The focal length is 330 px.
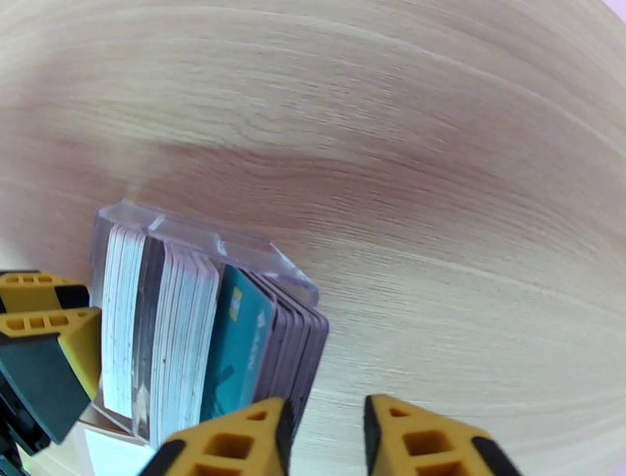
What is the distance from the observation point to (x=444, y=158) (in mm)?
161

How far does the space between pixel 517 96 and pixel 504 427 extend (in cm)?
22.5

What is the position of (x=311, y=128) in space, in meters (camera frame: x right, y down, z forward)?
(-0.006, -0.058, 0.158)

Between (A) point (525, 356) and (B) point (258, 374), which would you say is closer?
(B) point (258, 374)

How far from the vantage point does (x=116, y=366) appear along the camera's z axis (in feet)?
0.357

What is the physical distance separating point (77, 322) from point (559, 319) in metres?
0.274

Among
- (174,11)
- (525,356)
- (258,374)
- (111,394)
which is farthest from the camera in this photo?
(525,356)

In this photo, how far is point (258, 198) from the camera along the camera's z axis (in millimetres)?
160

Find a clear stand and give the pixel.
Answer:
(195, 235)

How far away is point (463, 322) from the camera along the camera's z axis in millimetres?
171

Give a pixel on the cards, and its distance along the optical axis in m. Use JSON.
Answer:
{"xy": [235, 344], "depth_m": 0.096}

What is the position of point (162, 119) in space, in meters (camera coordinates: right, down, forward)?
(-0.088, -0.069, 0.154)

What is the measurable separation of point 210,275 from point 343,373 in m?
0.105

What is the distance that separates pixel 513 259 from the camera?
6.64 inches

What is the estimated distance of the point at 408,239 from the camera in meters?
0.165

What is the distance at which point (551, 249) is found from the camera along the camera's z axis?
169 mm

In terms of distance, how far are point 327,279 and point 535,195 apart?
134 millimetres

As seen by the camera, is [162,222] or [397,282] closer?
[162,222]

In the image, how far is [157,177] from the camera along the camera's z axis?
157 mm
